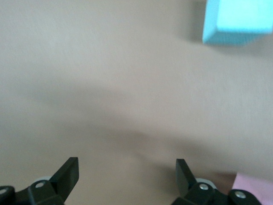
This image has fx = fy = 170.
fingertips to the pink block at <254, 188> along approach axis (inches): 3.2
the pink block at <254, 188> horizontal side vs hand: right
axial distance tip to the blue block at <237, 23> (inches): 1.5
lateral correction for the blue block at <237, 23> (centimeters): 12.5 right
